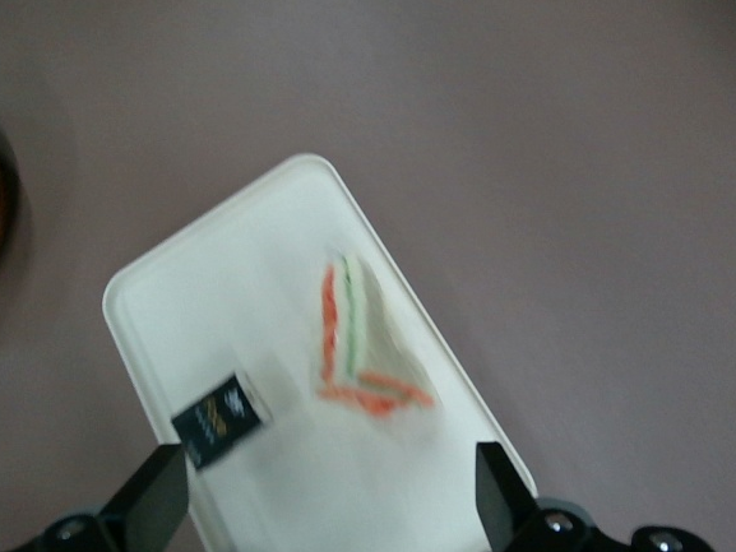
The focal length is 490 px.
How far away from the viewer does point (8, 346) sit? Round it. About 20 inches.
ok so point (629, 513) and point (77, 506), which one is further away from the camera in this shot Point (77, 506).
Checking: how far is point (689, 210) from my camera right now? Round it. About 16 inches.
